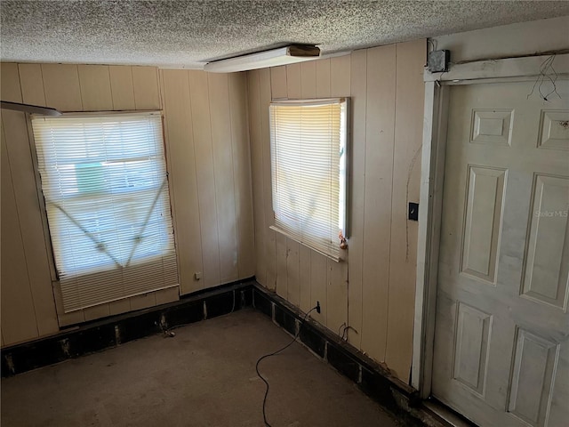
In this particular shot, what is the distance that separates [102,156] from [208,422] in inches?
85.4

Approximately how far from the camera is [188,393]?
309cm

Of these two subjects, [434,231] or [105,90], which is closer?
[434,231]

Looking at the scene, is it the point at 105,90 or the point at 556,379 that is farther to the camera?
the point at 105,90

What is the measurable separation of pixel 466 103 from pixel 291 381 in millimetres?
2274

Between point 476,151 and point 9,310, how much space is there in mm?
3474

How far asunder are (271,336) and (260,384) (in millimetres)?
674

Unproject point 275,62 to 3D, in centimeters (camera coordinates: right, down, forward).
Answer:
(-6, -90, 253)

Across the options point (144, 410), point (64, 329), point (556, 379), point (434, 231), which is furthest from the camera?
point (64, 329)

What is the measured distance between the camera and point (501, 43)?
1.94 metres

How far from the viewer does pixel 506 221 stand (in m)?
2.08

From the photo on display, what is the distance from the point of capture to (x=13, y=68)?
300 centimetres

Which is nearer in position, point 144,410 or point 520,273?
point 520,273

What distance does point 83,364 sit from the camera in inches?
136

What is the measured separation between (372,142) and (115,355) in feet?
8.93

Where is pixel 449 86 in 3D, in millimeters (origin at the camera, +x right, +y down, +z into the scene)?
(872, -670, 2238)

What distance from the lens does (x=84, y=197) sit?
3402mm

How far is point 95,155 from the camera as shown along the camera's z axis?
133 inches

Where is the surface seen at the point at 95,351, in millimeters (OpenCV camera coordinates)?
(-1610, 1178, 3605)

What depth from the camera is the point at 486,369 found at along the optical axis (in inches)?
91.1

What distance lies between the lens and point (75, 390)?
3148 mm

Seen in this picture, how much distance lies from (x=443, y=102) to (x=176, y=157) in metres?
2.35

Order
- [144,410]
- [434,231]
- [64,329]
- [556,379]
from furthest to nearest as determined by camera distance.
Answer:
[64,329] > [144,410] > [434,231] > [556,379]
